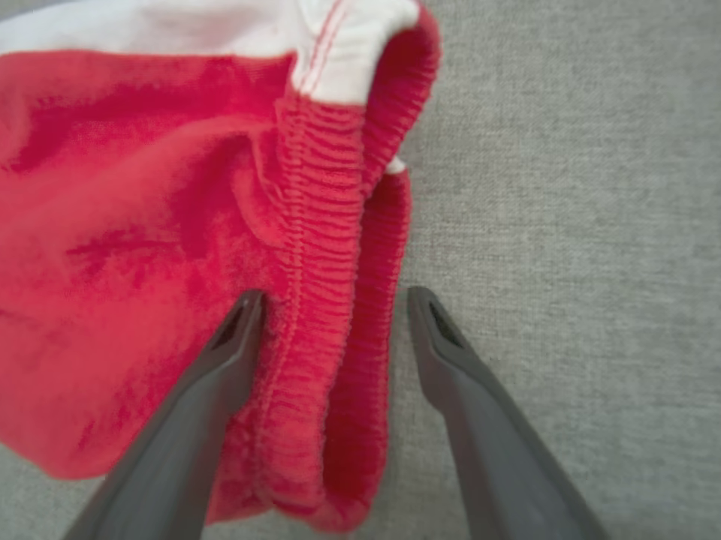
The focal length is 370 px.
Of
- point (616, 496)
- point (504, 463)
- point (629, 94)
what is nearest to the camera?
point (504, 463)

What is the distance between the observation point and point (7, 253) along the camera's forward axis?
0.377 feet

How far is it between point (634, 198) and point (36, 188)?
19.8 cm

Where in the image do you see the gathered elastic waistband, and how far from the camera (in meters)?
(321, 247), 0.083 meters

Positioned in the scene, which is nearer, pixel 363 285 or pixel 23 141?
pixel 363 285

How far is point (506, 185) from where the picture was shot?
10.7 cm

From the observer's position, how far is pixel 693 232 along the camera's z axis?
9.7 cm

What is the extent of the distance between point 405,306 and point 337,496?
0.170 feet

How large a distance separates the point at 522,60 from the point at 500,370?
0.304 feet

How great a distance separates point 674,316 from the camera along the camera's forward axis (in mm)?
93

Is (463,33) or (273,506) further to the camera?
(463,33)

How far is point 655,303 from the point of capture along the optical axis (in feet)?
0.309

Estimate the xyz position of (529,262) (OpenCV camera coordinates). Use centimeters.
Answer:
(4.4, -0.2, 10.1)

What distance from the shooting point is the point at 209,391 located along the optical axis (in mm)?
72

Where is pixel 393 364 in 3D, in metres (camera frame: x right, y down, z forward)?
(0.009, 0.026, 0.102)

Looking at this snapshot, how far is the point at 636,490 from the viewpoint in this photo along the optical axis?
3.43 inches

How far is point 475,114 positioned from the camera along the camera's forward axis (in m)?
0.115

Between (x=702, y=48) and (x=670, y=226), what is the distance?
57mm
